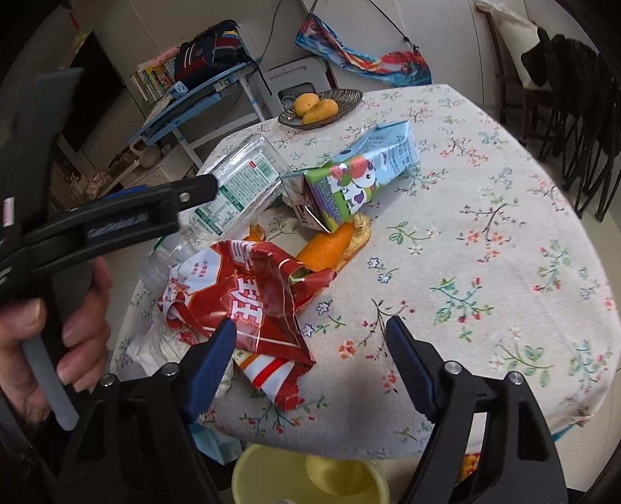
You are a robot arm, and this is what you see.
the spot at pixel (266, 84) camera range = 36 inches
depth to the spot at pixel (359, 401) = 4 inches
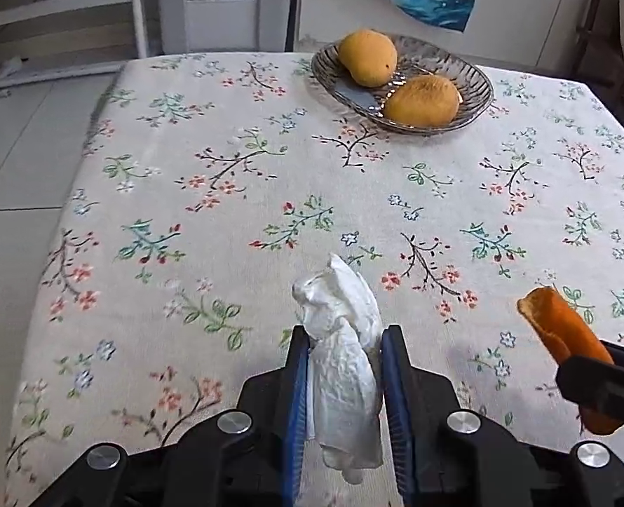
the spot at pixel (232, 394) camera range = 7 inches
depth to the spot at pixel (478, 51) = 45 inches
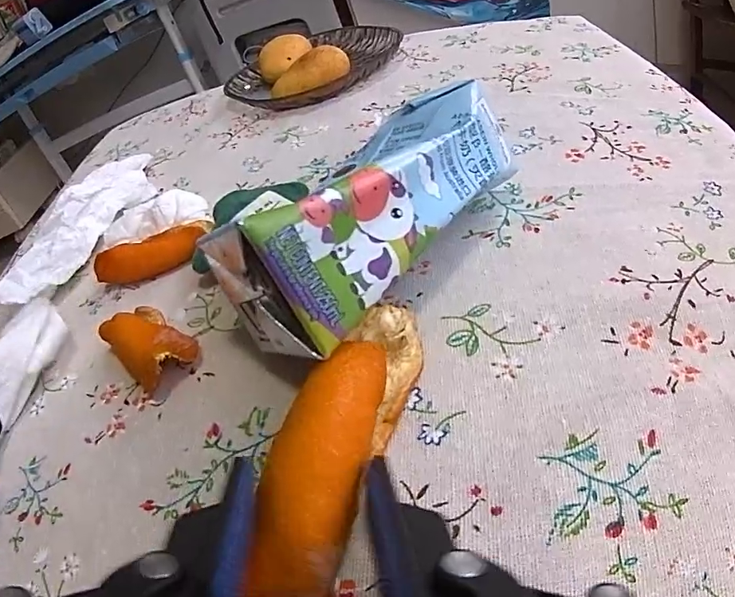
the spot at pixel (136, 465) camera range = 6 inches
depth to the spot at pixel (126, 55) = 49 inches
